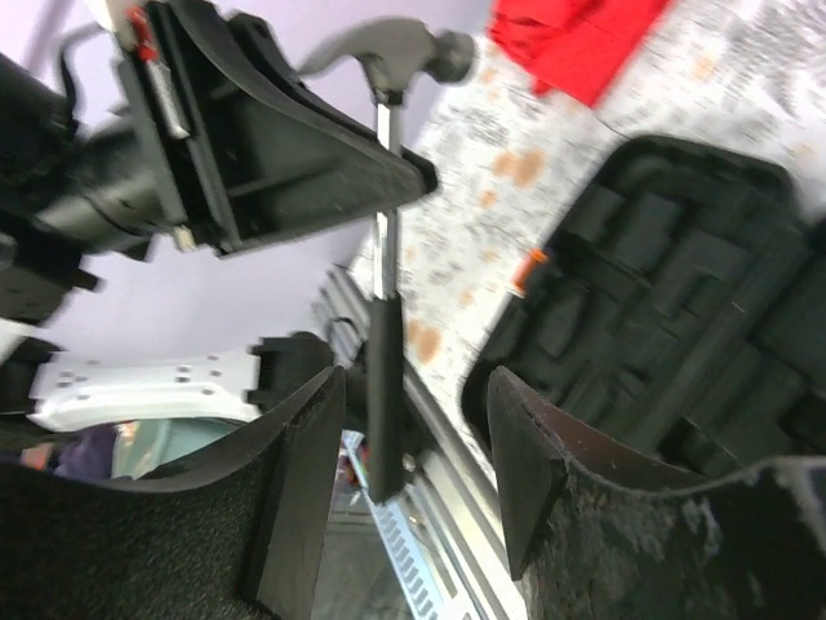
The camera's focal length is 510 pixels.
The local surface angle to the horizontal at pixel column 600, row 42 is 14°.
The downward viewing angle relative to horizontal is 32°.
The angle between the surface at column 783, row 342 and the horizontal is 11°.
